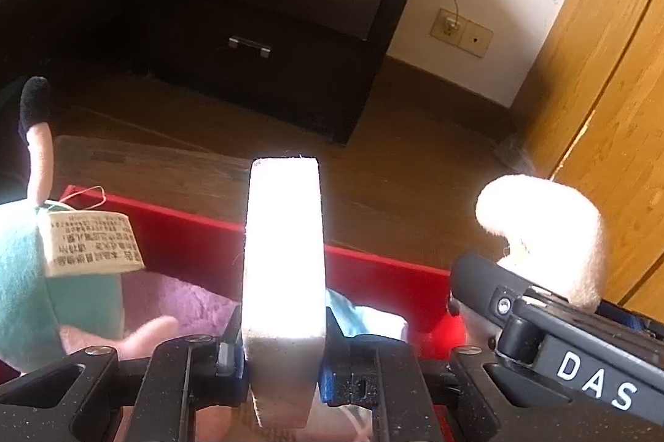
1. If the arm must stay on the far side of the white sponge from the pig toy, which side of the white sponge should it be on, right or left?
right
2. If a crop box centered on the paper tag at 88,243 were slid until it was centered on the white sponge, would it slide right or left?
right
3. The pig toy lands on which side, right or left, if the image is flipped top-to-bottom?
left
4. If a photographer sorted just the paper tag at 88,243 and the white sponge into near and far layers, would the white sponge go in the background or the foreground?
the foreground
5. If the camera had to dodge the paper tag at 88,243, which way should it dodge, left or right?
right
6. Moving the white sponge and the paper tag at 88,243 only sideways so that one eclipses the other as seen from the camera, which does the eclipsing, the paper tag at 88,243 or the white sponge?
the white sponge
